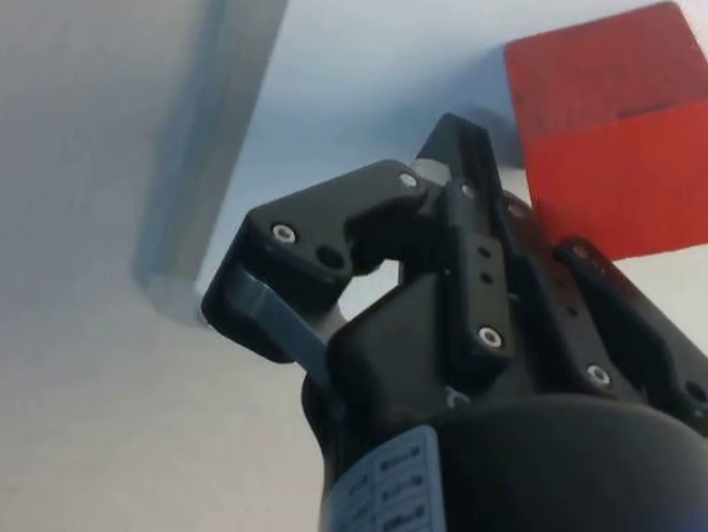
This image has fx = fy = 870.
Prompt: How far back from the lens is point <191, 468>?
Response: Roughly 43.2 cm.

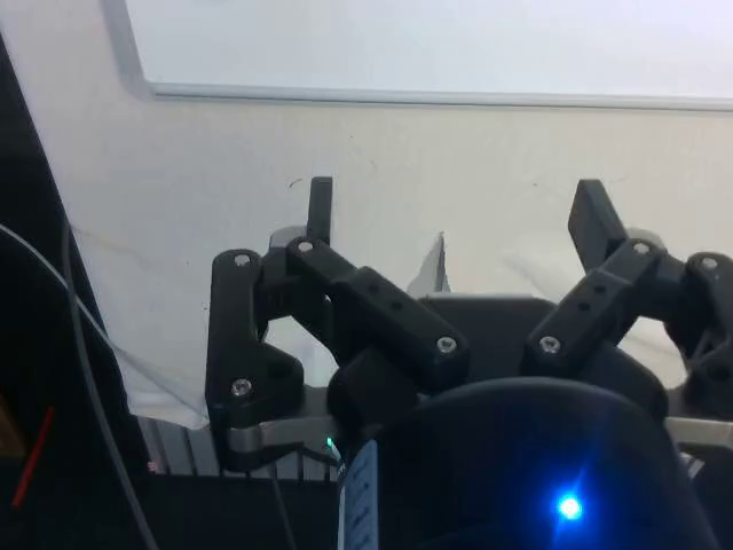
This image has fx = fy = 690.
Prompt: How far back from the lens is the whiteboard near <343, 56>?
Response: Roughly 55.9 cm.

